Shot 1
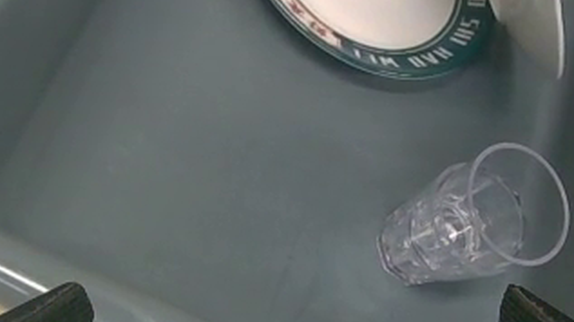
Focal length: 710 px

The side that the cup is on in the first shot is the right.
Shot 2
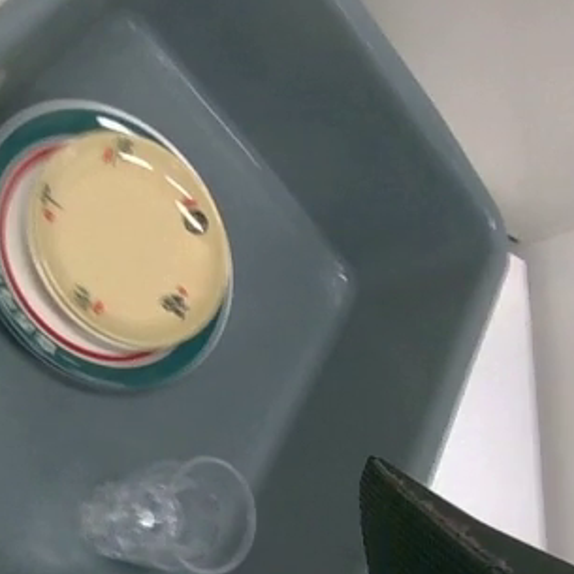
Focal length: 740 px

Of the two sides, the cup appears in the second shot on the left.
